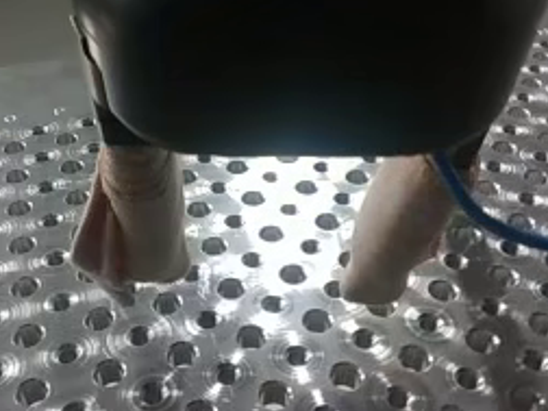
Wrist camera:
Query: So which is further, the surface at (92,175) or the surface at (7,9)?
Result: That's the surface at (7,9).
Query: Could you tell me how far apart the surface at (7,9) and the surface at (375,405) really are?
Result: That's roughly 218.6 cm.
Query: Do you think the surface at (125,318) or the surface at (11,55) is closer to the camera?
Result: Closer: the surface at (125,318)
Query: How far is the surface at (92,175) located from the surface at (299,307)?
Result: 9.9 cm
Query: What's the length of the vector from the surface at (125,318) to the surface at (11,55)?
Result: I'd say 182.9 cm.
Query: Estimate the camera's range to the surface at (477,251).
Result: Its depth is about 21.3 cm.
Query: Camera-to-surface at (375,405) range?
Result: Around 16.8 cm.
